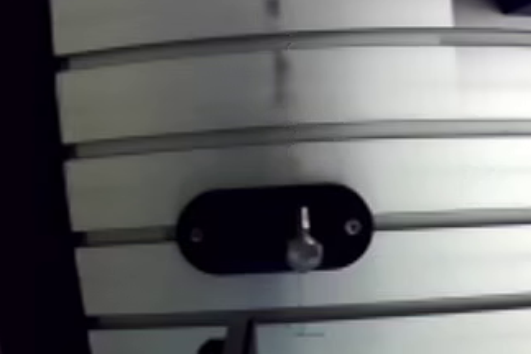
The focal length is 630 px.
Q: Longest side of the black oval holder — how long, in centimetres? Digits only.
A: 11
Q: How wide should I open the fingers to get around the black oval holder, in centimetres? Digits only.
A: 4
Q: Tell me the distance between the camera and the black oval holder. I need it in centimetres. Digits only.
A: 33
